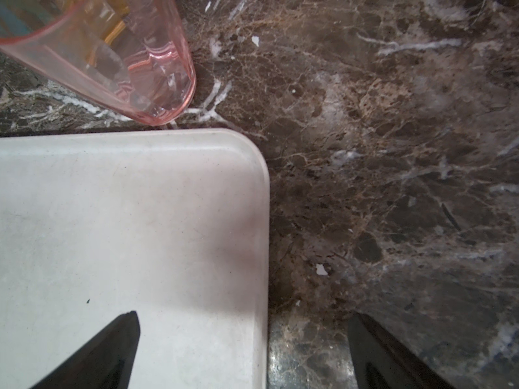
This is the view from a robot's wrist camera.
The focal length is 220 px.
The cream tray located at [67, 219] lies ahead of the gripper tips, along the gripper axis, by 3 inches.
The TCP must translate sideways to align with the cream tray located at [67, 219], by 5 inches left.
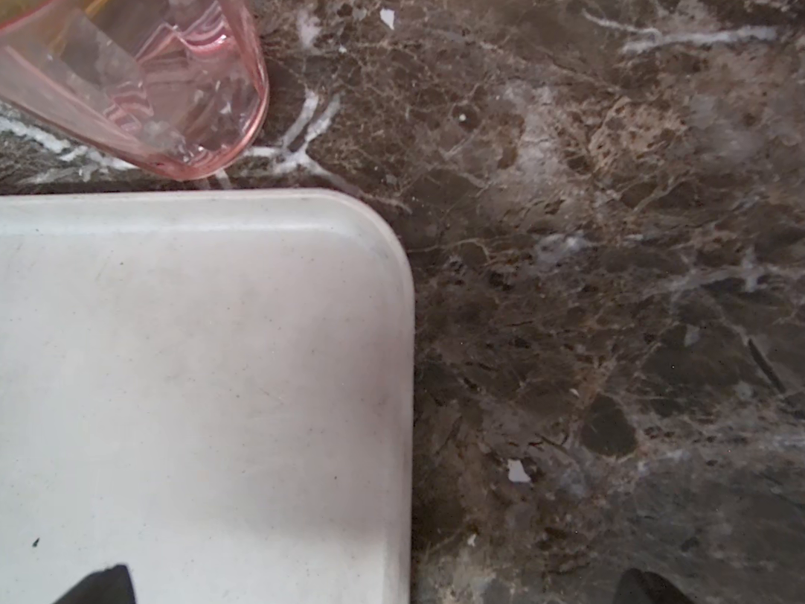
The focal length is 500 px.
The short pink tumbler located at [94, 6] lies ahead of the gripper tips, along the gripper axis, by 2 inches.
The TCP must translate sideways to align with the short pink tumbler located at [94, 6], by 2 inches left.
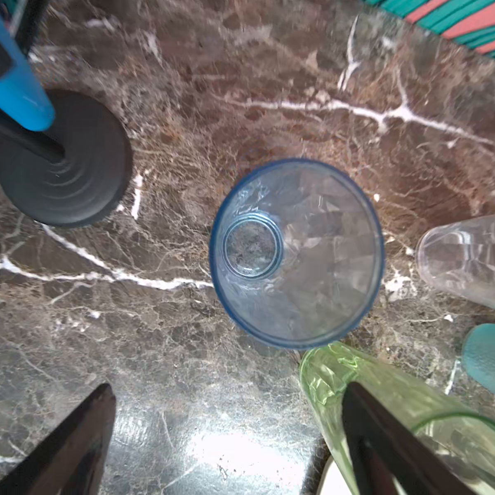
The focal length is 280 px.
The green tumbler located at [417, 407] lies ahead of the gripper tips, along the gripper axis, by 1 inch.
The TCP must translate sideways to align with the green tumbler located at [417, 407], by 4 inches right.
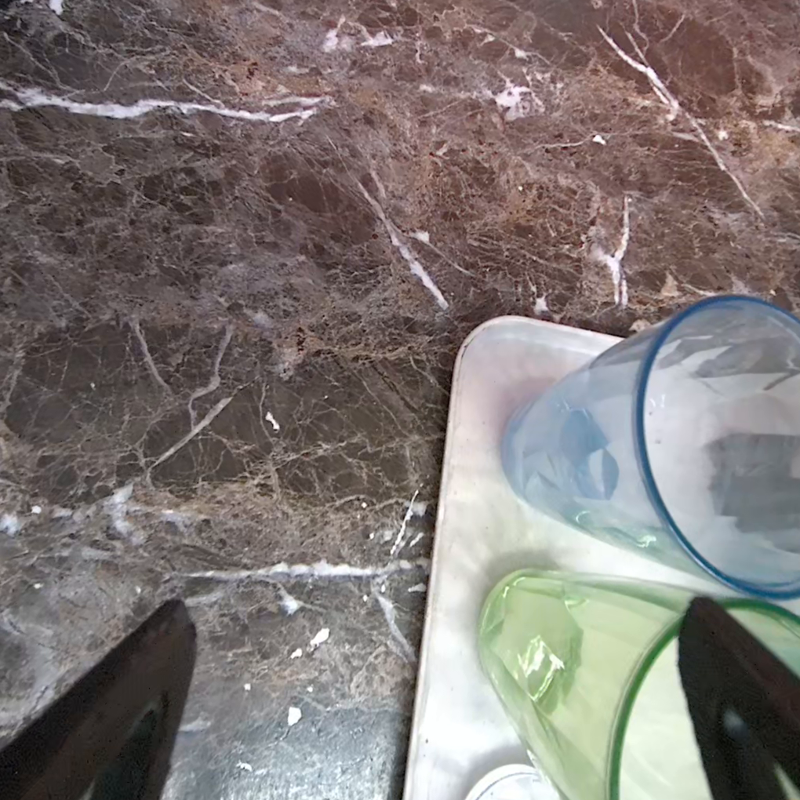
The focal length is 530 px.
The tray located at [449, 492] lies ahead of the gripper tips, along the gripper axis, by 6 inches.
